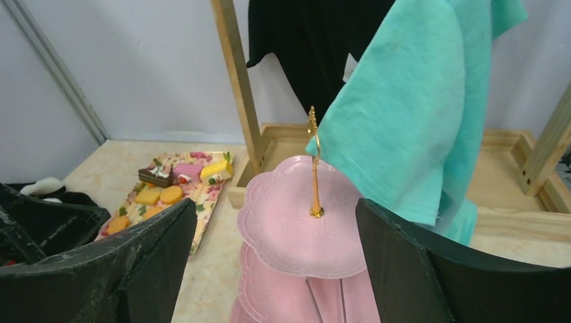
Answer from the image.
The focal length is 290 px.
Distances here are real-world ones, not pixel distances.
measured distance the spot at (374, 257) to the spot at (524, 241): 0.49 meters
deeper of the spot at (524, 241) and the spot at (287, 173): the spot at (524, 241)
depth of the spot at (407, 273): 0.09 meters
